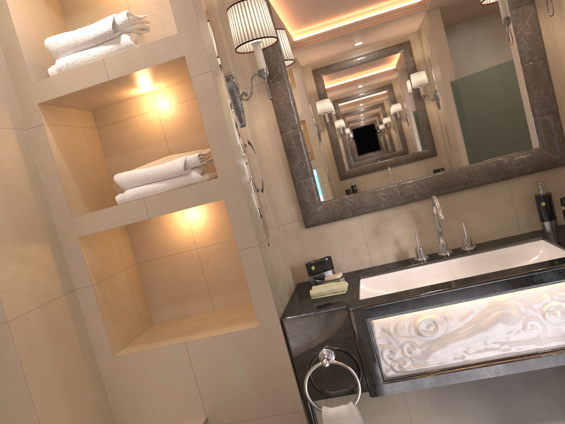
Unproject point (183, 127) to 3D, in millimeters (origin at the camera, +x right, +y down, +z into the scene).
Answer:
(-434, -369, 2147)

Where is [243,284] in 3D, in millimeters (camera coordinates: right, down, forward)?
(-174, 325, 2190)

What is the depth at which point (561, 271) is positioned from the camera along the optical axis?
1.57m

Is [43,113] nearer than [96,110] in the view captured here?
Yes

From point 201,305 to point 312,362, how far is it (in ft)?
2.18

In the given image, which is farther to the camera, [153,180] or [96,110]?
[96,110]

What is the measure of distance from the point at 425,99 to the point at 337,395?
4.08ft

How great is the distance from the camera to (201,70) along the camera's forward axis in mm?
1722

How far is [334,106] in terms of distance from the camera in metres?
2.13

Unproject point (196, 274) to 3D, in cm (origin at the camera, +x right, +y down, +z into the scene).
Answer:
(-39, 28, 222)

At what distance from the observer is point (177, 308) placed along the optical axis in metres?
2.26

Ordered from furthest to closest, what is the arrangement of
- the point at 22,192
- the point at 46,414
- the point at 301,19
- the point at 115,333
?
the point at 301,19 > the point at 115,333 > the point at 22,192 > the point at 46,414

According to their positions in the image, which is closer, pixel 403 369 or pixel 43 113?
pixel 403 369

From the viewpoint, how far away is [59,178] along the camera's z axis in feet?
6.11

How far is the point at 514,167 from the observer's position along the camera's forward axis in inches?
79.6

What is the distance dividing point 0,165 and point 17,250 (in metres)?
0.30

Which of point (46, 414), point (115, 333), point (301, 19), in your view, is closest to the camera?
point (46, 414)

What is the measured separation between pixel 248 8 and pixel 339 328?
123cm

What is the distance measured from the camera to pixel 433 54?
204 centimetres

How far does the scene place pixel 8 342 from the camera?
1.56m

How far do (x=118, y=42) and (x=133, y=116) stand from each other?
1.47ft

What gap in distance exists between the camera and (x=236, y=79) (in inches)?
76.9

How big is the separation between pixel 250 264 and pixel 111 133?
0.95m
